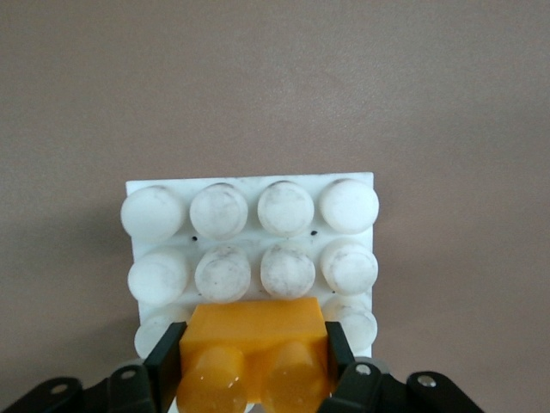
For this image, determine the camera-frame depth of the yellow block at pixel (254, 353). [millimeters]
135 millimeters

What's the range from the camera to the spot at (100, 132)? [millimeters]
170 millimeters

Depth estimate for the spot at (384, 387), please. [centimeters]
10.6 centimeters

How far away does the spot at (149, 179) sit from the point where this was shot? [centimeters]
17.5 centimeters

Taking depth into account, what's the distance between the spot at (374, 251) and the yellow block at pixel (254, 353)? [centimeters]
9.0 centimeters

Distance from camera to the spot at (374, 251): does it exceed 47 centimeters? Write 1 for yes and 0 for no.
0

